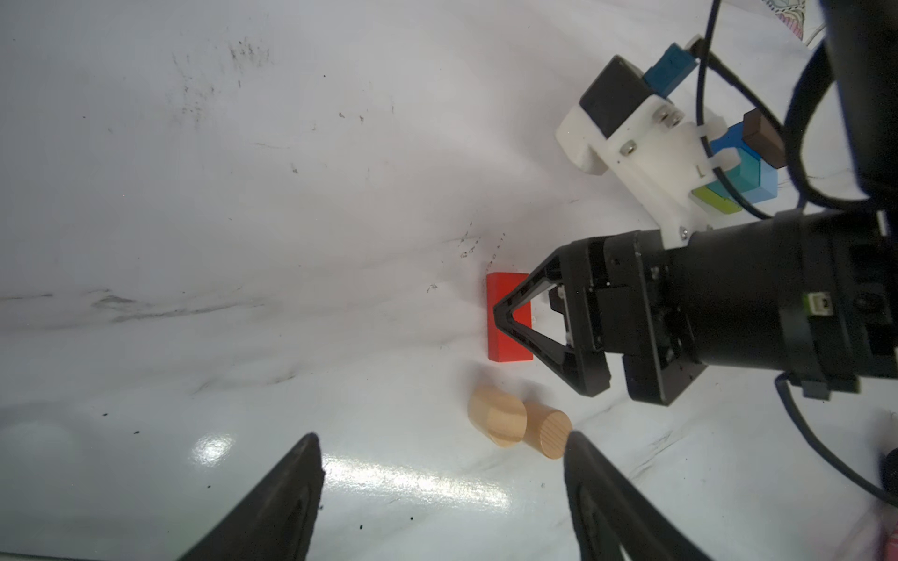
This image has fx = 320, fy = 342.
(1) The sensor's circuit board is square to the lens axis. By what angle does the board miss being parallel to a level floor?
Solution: 22°.
